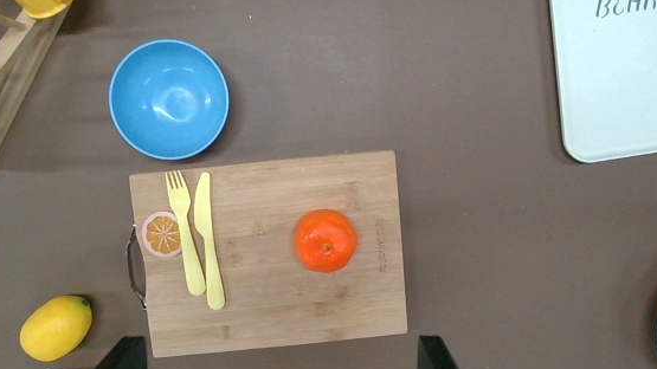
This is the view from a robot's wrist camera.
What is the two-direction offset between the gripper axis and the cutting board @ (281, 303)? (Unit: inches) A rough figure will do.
left: 1 inch and down: 5 inches
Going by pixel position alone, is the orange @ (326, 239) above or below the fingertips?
above
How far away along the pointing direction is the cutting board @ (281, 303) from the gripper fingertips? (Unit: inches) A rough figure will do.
approx. 16 inches
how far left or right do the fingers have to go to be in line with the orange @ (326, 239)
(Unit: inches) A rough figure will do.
1 inch to the right
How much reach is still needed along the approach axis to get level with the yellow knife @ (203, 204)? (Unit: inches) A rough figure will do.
approx. 16 inches
